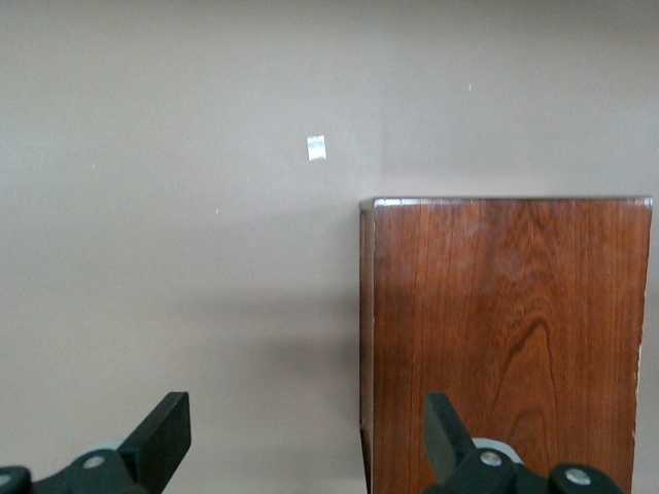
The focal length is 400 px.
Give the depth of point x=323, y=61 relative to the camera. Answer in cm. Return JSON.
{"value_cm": 54.3}
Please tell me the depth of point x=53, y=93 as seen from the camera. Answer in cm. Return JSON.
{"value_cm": 54.5}
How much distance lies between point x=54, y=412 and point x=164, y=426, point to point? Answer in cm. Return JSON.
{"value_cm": 61.8}
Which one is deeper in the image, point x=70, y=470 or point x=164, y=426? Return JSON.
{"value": "point x=164, y=426"}
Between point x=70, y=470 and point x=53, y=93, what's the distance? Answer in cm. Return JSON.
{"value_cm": 61.1}
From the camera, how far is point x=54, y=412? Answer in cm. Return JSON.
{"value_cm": 59.2}
